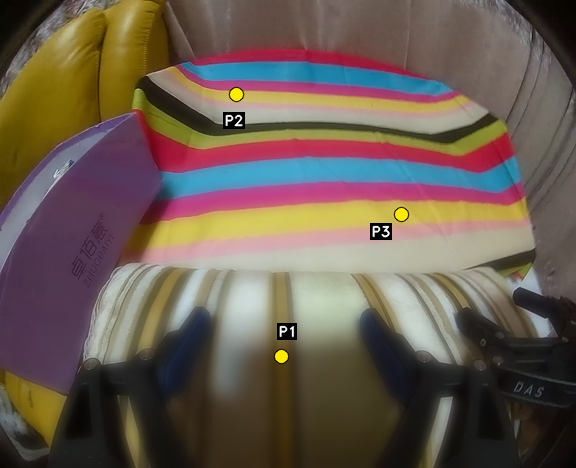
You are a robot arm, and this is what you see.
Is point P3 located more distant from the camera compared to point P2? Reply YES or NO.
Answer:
NO
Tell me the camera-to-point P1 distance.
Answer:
10.8 cm
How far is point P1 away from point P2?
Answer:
54.2 cm
